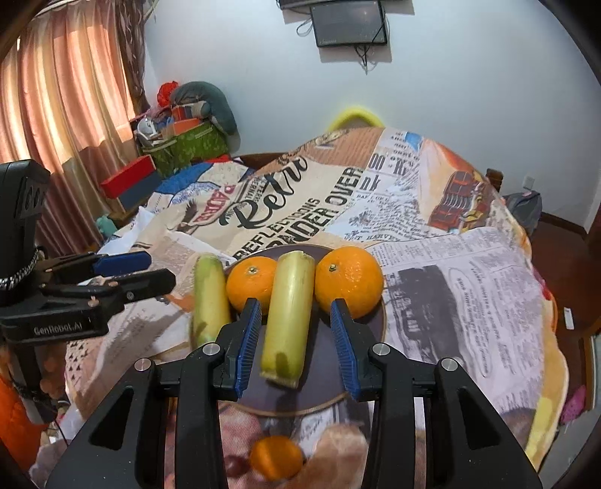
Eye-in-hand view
* **measured depth of the surface at <455, 194>:** 360 mm
* **the surface at <483, 222> ↔ the surface at <242, 320> distance:** 395 mm
* **direct distance the surface at <348, 244>–the surface at <245, 76>:** 1548 mm
